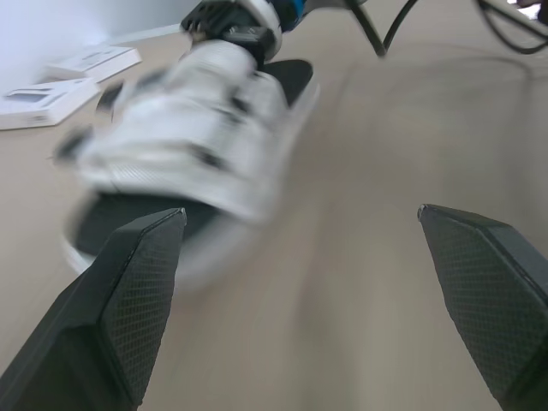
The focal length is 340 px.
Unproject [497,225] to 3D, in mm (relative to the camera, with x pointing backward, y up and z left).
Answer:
(-73, -5, -48)

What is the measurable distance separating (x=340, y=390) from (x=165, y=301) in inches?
3.12

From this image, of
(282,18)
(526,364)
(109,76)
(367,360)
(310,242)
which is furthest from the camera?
(109,76)

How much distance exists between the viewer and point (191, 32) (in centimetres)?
23.6

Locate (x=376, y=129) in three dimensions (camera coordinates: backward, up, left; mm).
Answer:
(-258, 57, -78)

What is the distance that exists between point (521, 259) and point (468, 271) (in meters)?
0.01

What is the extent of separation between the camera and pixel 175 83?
17.9cm

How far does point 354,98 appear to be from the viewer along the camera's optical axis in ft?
1.00

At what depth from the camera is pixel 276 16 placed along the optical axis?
24.3cm

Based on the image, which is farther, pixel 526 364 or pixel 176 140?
pixel 176 140

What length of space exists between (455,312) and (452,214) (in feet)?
0.08

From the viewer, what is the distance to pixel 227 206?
0.15 m

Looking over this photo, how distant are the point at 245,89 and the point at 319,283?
0.367ft

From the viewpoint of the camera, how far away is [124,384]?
2.46 inches

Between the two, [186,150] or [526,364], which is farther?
[186,150]

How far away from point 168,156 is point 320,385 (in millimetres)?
113

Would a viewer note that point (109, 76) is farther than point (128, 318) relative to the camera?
Yes

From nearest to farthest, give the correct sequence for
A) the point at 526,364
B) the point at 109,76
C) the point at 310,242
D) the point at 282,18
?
1. the point at 526,364
2. the point at 310,242
3. the point at 282,18
4. the point at 109,76

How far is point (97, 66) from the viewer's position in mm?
522

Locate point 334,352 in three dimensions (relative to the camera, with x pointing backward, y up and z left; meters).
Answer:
(-0.136, -0.060, -0.024)

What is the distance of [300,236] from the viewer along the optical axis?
187mm

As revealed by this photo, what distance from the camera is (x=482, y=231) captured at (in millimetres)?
72

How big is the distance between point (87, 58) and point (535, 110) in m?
0.65
